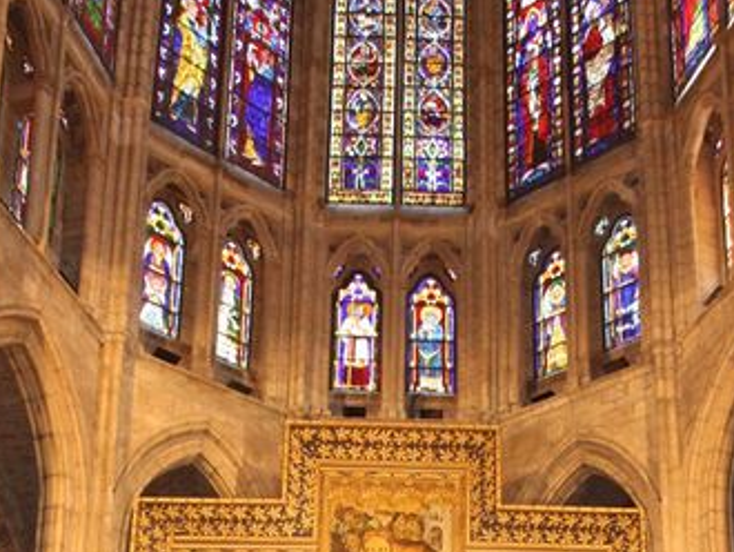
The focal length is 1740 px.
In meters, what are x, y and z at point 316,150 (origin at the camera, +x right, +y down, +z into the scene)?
(-0.81, -2.05, 28.53)

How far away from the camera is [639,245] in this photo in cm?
2517

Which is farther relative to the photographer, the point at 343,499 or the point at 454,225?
the point at 454,225

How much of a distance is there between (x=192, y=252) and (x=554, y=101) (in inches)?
253

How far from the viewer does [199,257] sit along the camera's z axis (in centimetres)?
2660

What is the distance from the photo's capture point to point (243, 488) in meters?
25.5

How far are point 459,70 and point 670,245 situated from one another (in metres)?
6.55

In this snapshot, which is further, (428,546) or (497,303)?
(497,303)

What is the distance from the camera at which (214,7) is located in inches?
1115

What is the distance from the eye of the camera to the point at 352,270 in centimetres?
2811

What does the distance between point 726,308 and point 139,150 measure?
8.71m

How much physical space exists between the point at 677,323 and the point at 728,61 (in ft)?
12.1

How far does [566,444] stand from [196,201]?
6737mm

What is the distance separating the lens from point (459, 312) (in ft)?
90.9

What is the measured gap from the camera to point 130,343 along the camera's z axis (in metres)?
24.3

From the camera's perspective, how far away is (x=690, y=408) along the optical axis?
23.3 metres

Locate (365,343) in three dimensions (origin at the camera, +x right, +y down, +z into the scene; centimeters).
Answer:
(-2, 108, 2760)

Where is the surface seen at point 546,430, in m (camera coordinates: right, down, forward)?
(2.67, 2.30, 25.73)

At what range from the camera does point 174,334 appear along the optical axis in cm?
2588

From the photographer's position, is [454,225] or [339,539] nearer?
[339,539]

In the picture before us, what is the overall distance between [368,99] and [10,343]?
10.2m
